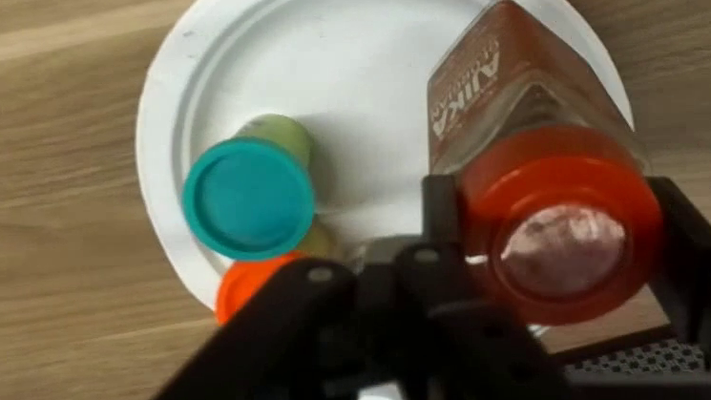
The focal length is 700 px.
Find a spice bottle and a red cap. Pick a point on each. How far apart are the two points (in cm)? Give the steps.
Spice bottle: at (531, 137), depth ≈ 15.0 cm
Red cap: at (560, 209), depth ≈ 14.1 cm
Offset in the image plane ≈ 1.5 cm
Depth offset = 15.0 - 14.1 = 0.9 cm
Distance = √(offset in the image plane² + depth offset²) = √(1.5² + 0.9²) = 1.7 cm
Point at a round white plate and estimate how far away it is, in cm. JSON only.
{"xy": [310, 40], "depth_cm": 30.3}
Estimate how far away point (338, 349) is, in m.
0.113
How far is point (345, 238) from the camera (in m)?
0.343
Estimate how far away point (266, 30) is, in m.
0.295
